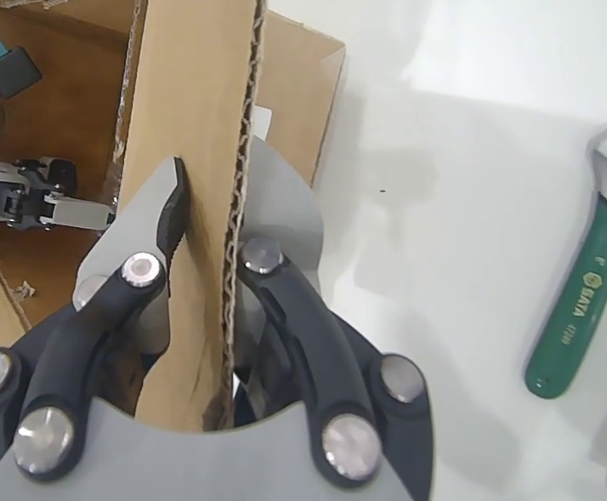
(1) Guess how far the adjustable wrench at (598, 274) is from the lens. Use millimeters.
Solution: 240
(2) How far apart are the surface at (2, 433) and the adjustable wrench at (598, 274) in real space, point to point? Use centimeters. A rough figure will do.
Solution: 27
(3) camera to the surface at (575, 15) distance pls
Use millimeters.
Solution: 223
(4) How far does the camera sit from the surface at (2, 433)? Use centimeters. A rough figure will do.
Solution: 6
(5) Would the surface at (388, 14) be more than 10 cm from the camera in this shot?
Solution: yes
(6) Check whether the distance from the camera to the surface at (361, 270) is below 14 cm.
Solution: no
